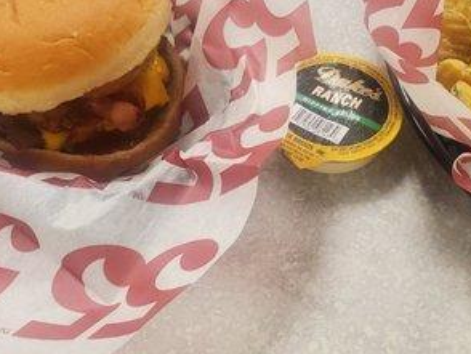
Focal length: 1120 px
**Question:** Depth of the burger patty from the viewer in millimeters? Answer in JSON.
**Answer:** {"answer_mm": 522}

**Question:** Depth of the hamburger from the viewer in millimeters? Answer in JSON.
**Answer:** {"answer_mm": 487}

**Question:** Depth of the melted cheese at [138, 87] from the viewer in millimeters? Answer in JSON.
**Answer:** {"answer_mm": 530}

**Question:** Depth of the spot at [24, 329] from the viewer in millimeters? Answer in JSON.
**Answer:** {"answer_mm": 465}

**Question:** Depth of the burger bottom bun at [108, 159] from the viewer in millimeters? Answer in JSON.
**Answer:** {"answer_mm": 515}

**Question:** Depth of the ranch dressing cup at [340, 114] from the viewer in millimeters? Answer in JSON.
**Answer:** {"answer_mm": 541}

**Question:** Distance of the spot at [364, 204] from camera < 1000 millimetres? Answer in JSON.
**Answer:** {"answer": true}

